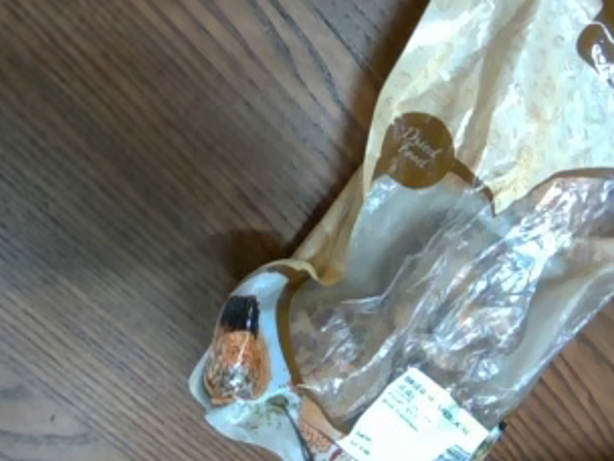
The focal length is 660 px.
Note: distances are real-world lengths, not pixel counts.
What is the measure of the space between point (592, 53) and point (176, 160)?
0.417 ft

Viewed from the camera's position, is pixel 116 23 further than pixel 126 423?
No

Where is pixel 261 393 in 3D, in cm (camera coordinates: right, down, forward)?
(-1.5, 5.4, 21.3)

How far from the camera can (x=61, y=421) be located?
235mm

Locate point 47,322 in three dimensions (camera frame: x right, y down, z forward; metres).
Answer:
(-0.091, 0.032, 0.223)

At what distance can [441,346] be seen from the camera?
220 mm

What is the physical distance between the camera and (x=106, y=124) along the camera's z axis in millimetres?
207

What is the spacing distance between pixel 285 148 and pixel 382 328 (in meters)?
0.067

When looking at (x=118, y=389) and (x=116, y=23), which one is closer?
(x=116, y=23)

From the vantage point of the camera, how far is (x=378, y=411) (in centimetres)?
22.1

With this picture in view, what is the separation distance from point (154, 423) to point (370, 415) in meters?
0.083

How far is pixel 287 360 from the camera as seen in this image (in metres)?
0.211

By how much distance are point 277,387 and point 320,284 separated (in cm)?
3.7

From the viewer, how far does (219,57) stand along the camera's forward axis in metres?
0.207

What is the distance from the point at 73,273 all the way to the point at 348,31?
12.0cm

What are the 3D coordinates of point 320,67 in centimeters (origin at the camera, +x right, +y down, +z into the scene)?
(0.4, -5.1, 21.3)

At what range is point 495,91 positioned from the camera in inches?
7.66

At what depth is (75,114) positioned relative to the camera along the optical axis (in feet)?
0.670

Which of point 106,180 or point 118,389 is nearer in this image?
point 106,180

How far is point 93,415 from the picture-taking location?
237 mm

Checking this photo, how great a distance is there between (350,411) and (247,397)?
1.39 inches
